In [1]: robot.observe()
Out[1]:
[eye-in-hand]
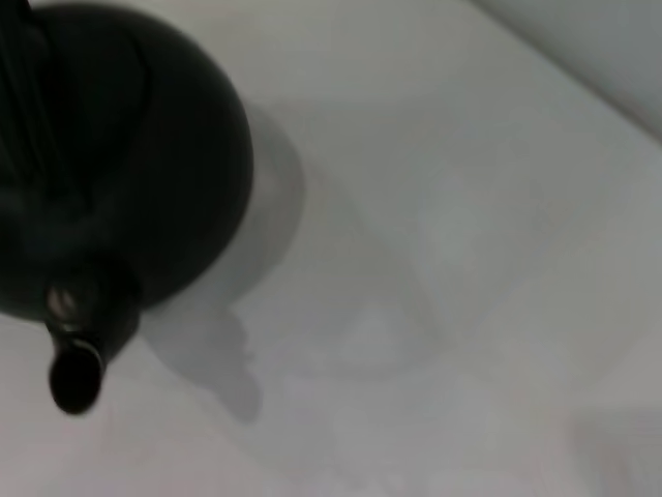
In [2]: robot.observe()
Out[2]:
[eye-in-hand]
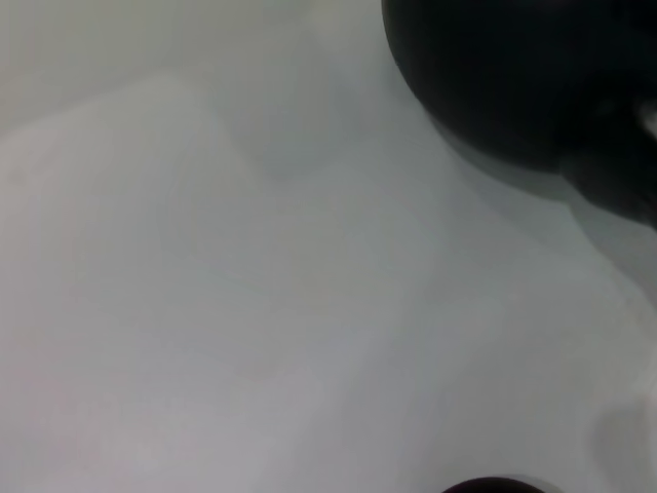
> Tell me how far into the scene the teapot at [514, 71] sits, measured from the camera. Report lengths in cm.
16.7 cm
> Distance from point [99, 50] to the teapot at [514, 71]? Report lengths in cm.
16.6 cm
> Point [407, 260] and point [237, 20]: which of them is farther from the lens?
Point [237, 20]
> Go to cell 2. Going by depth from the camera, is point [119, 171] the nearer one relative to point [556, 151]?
No
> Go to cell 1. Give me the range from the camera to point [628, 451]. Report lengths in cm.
23.0 cm
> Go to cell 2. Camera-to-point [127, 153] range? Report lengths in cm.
23.3 cm
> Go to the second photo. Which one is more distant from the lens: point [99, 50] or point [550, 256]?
Point [99, 50]
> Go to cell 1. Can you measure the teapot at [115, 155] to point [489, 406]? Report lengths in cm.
16.0 cm
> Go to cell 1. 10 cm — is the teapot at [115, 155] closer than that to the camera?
No
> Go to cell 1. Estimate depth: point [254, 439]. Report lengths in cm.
23.3 cm
